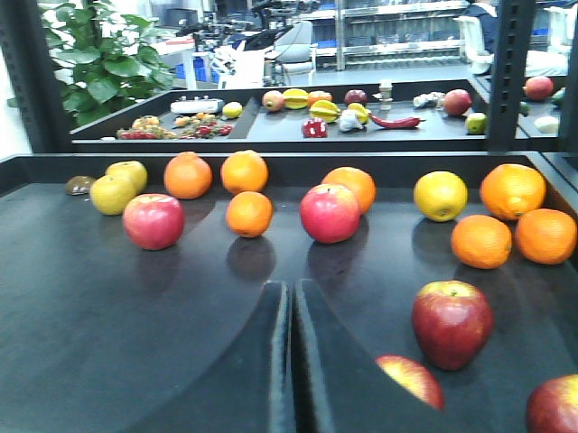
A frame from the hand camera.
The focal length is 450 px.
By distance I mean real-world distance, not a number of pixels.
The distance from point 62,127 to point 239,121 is 484 mm.
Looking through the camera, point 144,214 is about 705 mm away.
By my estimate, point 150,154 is 1022 mm from the camera.
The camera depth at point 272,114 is 1607 mm.
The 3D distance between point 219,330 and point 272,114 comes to 1170 mm.
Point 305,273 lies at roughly 641 mm from the camera.
